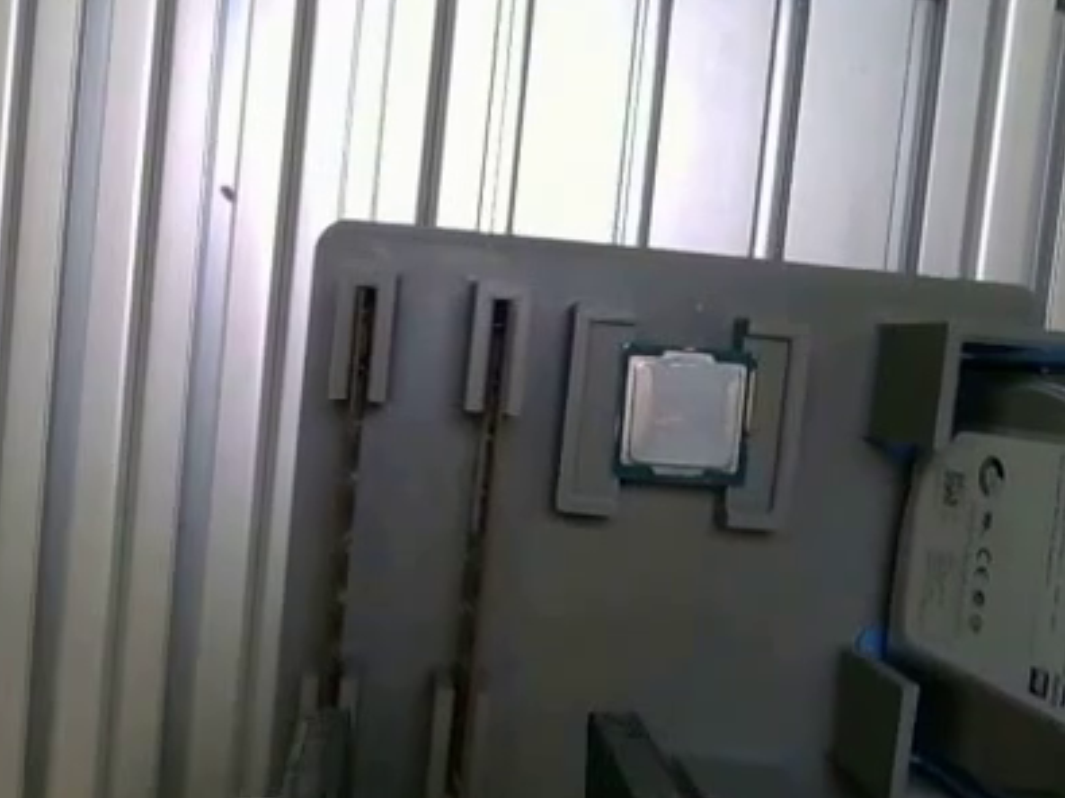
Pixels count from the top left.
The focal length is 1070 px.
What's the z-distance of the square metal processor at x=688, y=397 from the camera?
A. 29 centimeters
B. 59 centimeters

A.

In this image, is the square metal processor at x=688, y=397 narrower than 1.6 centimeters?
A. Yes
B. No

B.

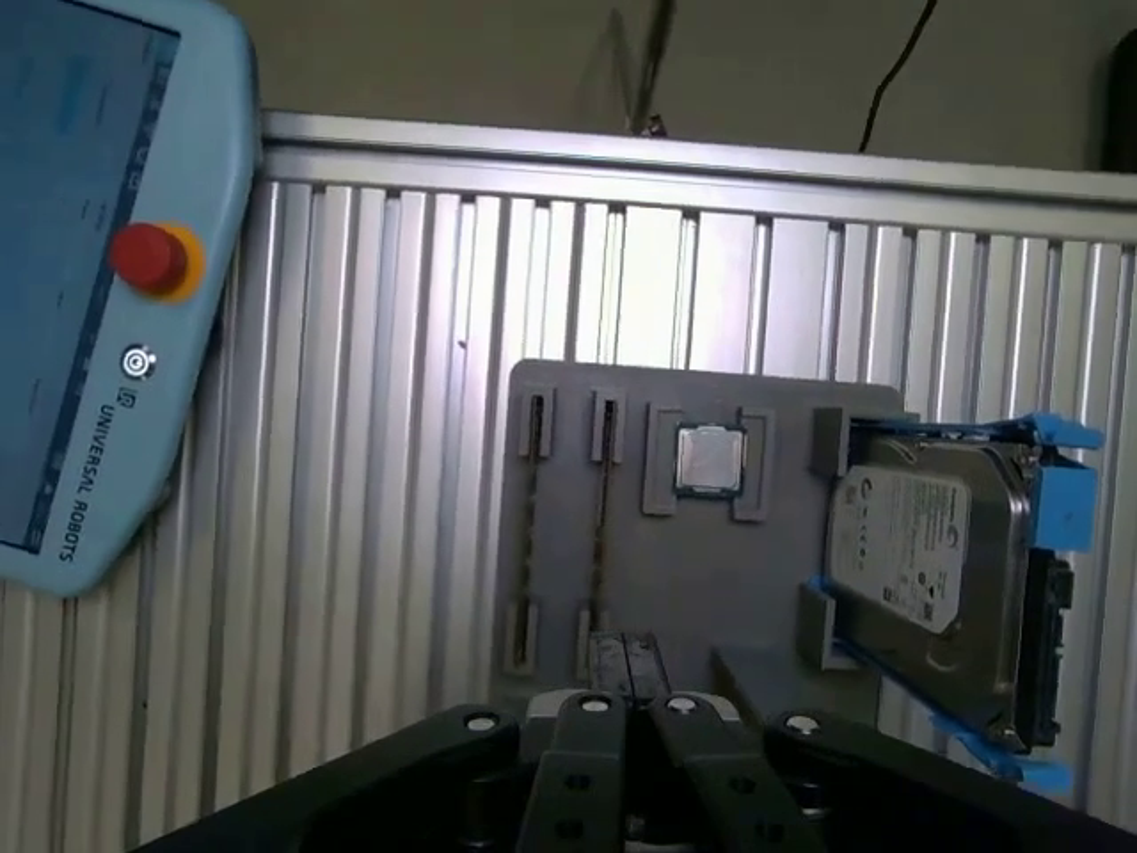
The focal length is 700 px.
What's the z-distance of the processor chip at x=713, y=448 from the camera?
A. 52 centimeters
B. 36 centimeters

B.

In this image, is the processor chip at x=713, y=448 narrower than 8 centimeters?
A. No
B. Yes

B.

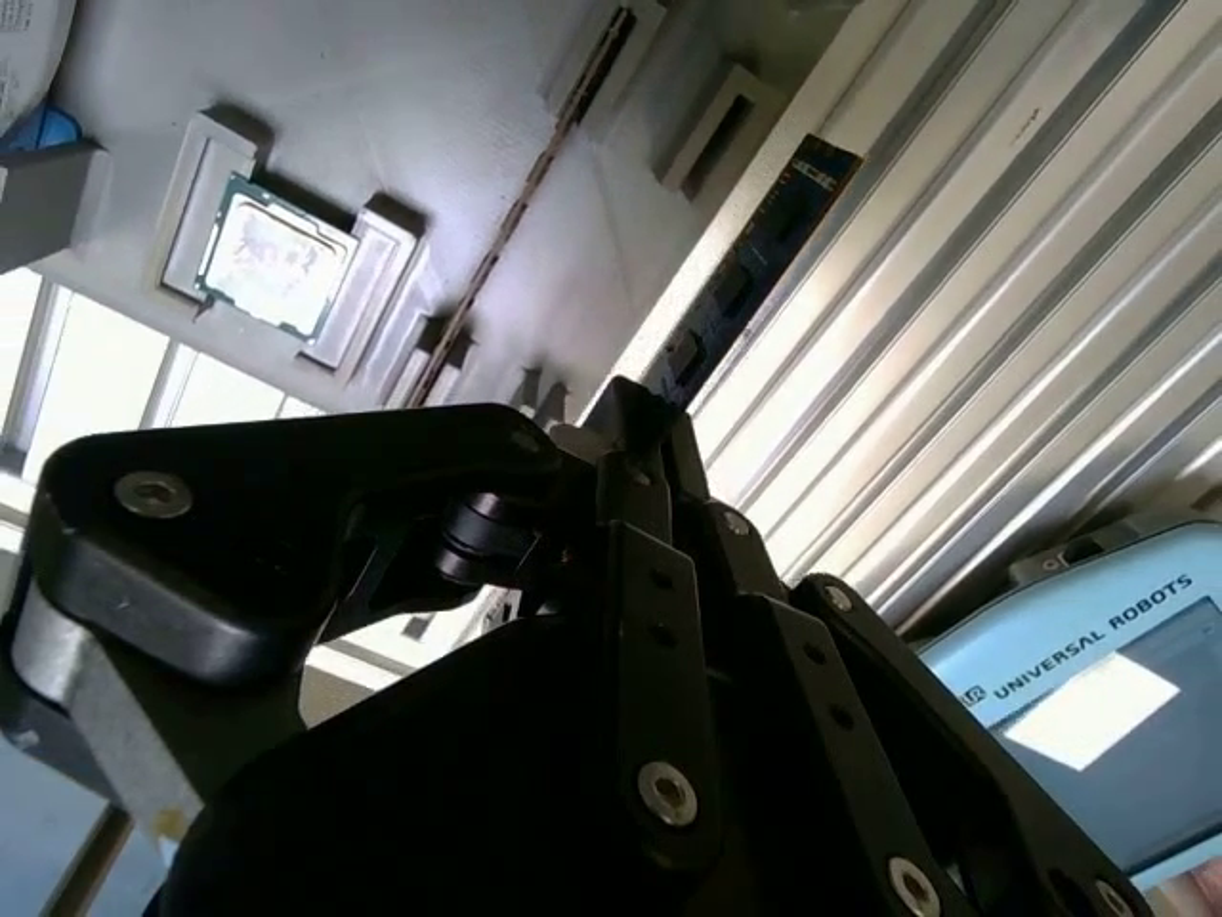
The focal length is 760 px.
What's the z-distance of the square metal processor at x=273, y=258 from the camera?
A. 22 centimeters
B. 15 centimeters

A.

